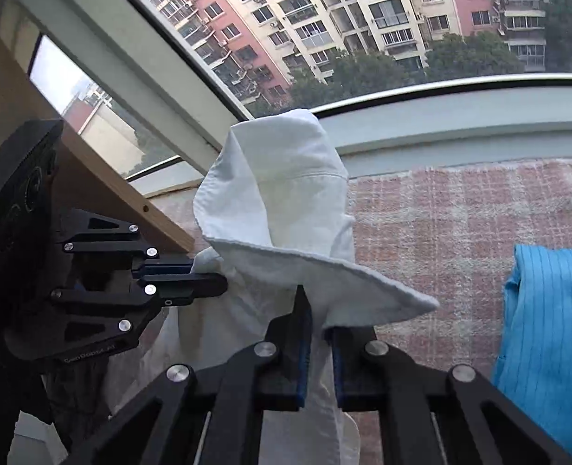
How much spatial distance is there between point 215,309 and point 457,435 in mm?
141

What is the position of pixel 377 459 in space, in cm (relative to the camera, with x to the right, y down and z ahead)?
(6.4, 17.8, 16.2)

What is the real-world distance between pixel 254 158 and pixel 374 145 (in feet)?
0.583

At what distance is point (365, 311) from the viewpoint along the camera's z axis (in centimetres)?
9.3

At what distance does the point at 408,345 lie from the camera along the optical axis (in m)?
0.194

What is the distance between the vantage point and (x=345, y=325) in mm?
93

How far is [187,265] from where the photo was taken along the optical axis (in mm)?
165

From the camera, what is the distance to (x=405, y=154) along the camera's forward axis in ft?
0.869

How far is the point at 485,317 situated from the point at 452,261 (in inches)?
2.19

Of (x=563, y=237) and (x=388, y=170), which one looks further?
(x=388, y=170)

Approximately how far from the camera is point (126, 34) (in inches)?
7.68

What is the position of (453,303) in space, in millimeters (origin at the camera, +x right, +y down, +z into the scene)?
(127, 56, 189)

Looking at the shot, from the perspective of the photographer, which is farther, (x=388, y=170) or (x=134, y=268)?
(x=388, y=170)

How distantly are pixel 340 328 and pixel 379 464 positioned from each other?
17.1 centimetres

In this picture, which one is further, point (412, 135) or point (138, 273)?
point (412, 135)

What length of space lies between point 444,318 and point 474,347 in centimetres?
3.5

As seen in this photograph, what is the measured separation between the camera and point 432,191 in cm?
23.7

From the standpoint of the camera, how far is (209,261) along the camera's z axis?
16.0 centimetres

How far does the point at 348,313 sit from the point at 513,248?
179 millimetres

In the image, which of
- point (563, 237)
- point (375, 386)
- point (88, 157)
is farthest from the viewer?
point (88, 157)

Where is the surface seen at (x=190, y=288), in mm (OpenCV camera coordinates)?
(-54, 32, 153)

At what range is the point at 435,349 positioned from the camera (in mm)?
181

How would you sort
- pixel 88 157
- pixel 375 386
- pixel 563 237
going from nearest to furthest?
pixel 375 386
pixel 563 237
pixel 88 157
